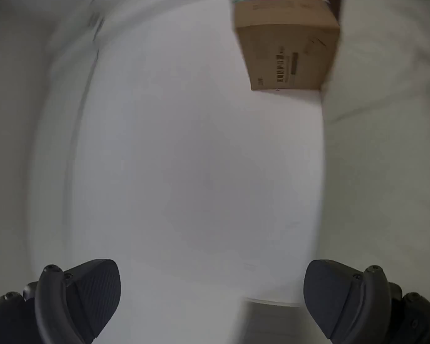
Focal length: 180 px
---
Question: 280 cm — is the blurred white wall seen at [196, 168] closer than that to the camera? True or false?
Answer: true

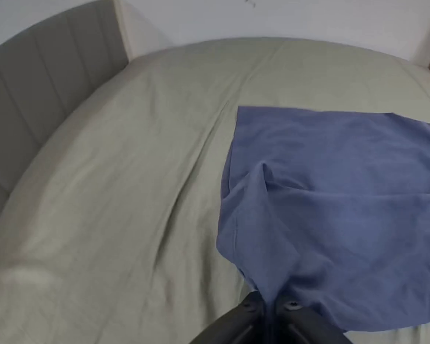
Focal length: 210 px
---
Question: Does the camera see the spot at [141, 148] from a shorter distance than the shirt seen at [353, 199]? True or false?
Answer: false

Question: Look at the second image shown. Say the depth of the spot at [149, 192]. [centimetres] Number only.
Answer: 26

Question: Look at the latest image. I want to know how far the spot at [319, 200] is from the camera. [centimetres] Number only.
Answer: 19

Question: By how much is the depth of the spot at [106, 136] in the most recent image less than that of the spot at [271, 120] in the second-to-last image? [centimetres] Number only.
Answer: 75

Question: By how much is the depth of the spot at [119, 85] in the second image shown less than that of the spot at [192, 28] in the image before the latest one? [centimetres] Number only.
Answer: 80

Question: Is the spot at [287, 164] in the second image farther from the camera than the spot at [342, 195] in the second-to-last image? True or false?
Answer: false

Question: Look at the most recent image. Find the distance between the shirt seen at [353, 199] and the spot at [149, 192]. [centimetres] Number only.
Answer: 24

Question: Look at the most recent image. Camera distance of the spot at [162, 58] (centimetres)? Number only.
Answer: 75

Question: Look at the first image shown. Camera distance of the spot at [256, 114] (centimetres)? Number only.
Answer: 118

